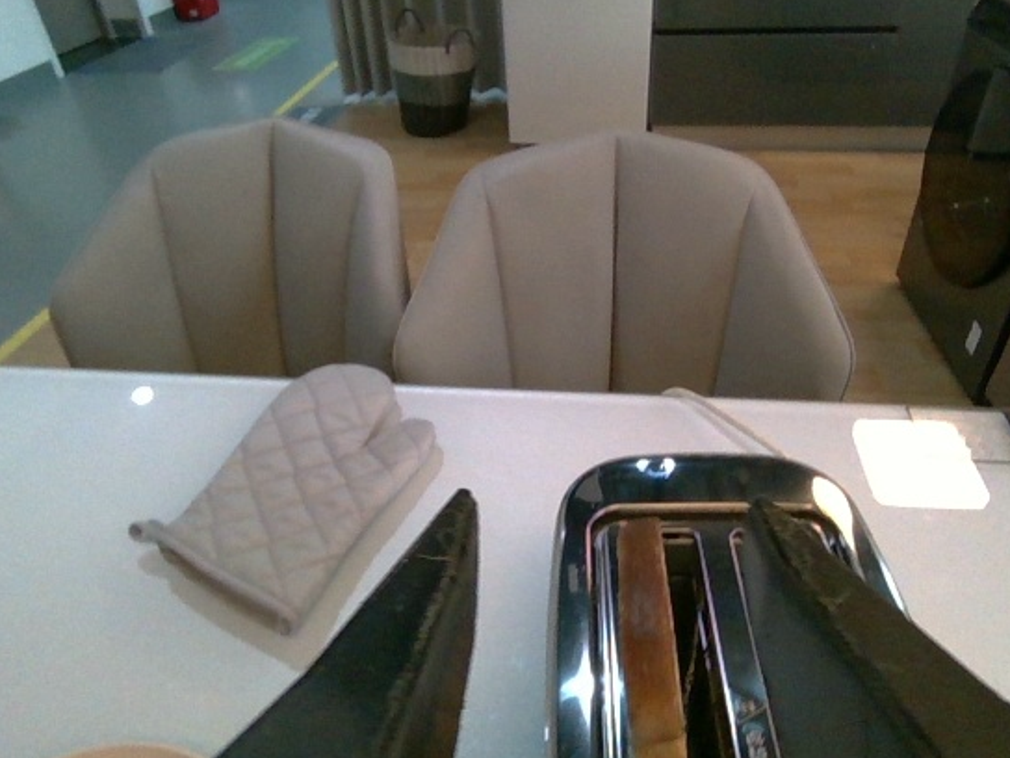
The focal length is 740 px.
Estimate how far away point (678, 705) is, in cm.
26.5
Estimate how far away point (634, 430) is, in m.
0.71
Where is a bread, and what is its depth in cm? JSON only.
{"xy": [647, 615], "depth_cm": 29.3}
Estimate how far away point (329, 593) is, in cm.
55.9
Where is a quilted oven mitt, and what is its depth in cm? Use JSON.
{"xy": [329, 452], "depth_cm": 64.2}
